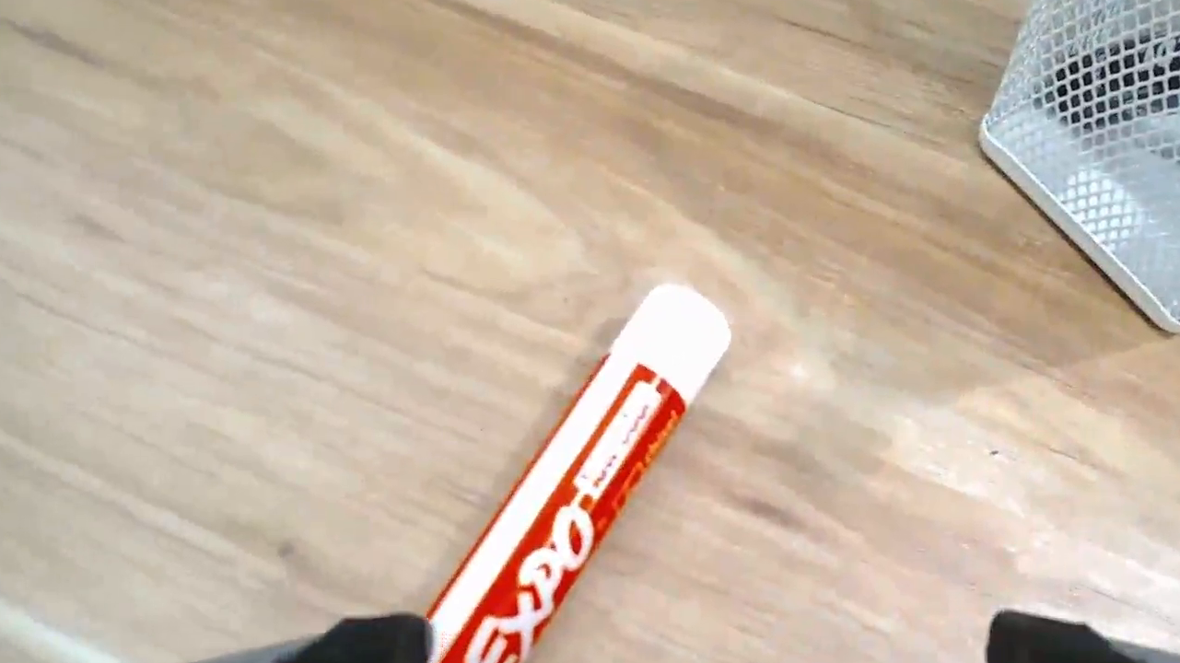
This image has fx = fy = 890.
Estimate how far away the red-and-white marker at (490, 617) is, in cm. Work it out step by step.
True size ≈ 1.6 cm
Edges: (445, 589), (533, 645)
Apparent size = √((533 − 445)² + (645 − 589)²) = 104 px
Distance = focal length × true size / apparent size = 890 × 1.6 / 104 = 13.7 cm
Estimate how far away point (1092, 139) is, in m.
0.186
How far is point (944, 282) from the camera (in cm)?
19.6
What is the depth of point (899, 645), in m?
0.160
